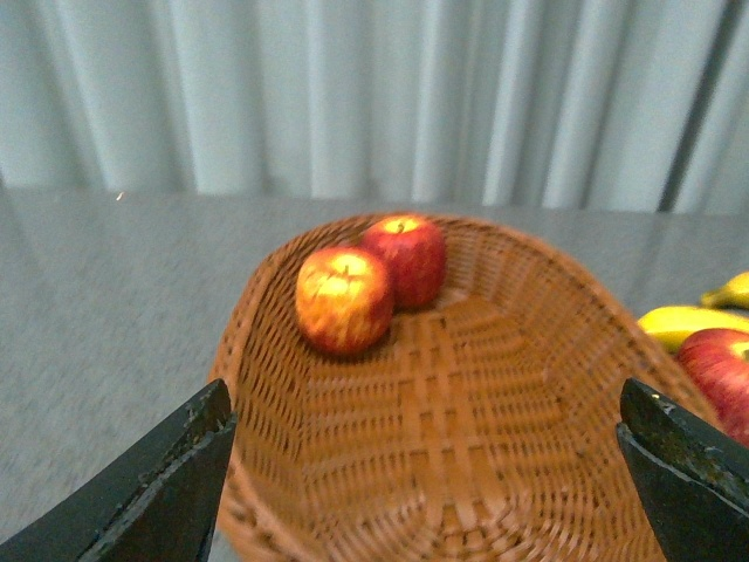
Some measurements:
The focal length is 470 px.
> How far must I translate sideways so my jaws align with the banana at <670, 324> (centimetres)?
21.5 cm to the right or so.
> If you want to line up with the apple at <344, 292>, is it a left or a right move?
Left, I think.
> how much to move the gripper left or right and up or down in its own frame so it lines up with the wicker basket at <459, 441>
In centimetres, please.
Move 4.0 cm to the right and 14.1 cm down.
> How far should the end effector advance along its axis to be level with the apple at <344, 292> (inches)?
The apple at <344, 292>: 6.9 in.
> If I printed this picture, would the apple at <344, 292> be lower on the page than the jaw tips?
No.
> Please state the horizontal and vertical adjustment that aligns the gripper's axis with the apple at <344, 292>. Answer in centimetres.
In the tool frame, pointing the fingers straight at the apple at <344, 292> calls for a shift of 2.7 cm to the left and 8.0 cm down.
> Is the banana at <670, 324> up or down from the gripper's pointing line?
For pointing at the banana at <670, 324>, the required vertical shift in the gripper frame is down.
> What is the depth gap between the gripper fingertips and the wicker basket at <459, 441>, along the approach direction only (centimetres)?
11.0 cm or so.
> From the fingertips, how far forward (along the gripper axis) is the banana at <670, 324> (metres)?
The banana at <670, 324>: 0.212 m.
